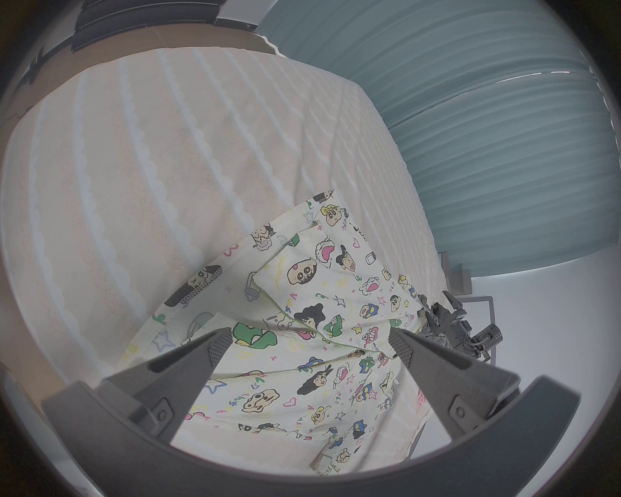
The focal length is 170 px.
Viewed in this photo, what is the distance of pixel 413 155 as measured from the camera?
1.098 metres

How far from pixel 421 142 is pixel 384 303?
1.322 meters

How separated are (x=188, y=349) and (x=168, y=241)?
14.0 cm

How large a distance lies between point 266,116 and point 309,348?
400 mm

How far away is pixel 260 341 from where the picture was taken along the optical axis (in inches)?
6.97

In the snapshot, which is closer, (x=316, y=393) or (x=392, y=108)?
(x=316, y=393)

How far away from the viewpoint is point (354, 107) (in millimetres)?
576

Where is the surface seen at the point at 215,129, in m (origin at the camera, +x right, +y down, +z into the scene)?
(-0.139, -0.173, 0.192)

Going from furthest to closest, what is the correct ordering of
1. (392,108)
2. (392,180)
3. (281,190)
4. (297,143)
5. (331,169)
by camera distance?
1. (392,108)
2. (392,180)
3. (331,169)
4. (297,143)
5. (281,190)

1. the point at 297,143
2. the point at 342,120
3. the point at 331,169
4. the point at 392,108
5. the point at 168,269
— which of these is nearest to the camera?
the point at 168,269

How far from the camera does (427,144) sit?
0.986 metres

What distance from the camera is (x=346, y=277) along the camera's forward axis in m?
0.306

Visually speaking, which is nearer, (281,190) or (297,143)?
(281,190)

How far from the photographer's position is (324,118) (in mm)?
386

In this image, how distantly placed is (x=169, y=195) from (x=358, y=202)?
0.387m

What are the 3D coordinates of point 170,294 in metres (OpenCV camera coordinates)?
(-0.141, 0.046, 0.136)

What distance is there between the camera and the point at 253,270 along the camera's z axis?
0.196m

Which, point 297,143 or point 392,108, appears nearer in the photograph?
point 297,143

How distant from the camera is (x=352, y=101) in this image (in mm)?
580

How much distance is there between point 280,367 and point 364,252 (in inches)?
10.92

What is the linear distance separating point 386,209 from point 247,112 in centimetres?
48.0

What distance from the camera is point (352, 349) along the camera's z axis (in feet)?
0.950

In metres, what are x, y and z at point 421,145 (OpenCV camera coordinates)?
(0.859, -0.797, 1.016)
